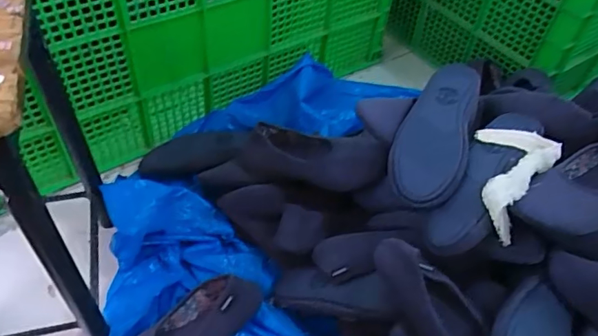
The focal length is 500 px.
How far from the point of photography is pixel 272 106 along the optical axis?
1.078 metres

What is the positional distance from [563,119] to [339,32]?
0.583m

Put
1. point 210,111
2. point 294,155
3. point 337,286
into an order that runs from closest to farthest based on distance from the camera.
point 337,286
point 294,155
point 210,111

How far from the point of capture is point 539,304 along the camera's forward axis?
64.3 cm

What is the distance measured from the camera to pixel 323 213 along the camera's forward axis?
31.89 inches

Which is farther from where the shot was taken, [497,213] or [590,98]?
[590,98]

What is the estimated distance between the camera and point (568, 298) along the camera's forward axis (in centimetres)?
65.0

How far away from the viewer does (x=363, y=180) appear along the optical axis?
0.779 meters

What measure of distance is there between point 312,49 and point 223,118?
0.285 metres

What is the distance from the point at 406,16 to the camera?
131.8 centimetres

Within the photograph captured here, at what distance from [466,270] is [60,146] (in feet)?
2.379

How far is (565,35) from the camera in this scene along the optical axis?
102.9 centimetres

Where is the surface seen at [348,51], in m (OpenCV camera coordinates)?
(0.121, -0.286, 1.232)

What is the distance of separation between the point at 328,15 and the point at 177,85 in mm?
376

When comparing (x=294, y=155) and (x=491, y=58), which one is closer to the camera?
(x=294, y=155)

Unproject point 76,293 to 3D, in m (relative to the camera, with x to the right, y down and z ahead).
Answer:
(-0.273, 0.154, 0.614)

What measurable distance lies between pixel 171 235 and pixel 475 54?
0.815 meters

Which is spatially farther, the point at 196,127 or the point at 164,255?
the point at 196,127

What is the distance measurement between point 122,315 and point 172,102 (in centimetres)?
45.2

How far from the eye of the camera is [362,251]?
73.2 centimetres

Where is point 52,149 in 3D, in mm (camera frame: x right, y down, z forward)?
(-452, -33, 916)

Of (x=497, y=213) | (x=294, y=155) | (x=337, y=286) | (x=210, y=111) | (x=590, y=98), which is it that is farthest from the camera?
(x=210, y=111)

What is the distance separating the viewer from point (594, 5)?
967 millimetres
